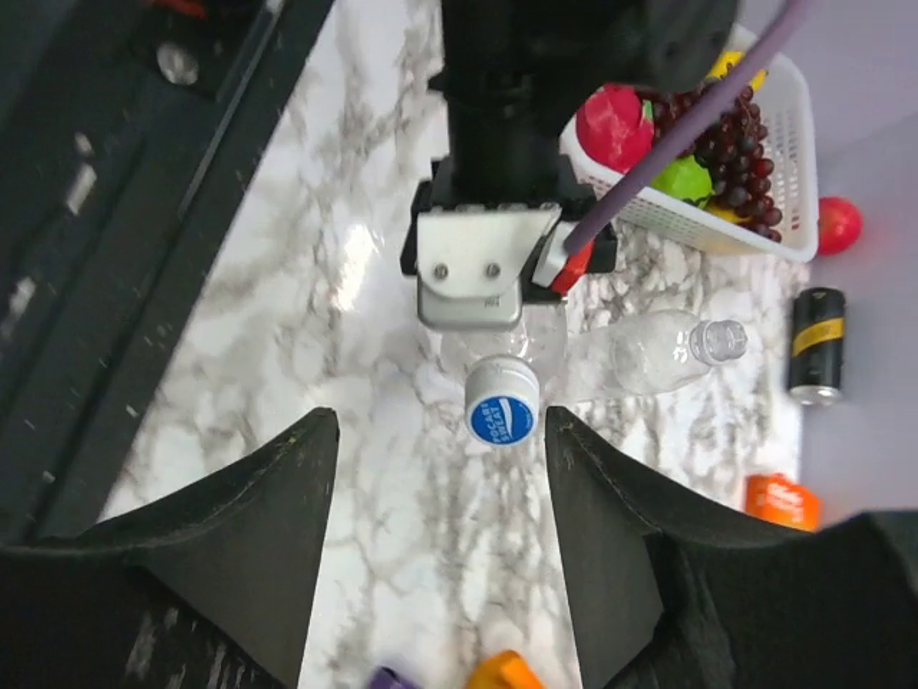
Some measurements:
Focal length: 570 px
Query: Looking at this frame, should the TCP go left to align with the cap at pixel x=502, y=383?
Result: No
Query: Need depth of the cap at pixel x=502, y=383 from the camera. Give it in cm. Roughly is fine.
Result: 23cm
